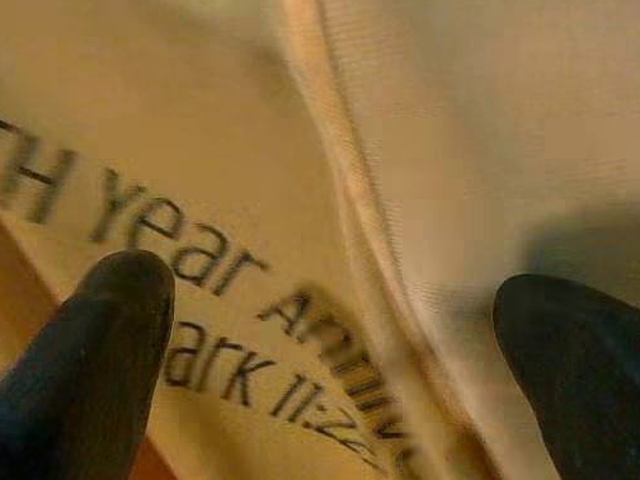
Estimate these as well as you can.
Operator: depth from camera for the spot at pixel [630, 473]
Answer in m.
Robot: about 0.06 m
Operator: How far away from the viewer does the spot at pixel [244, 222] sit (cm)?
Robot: about 12 cm
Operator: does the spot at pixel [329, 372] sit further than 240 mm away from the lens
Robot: no
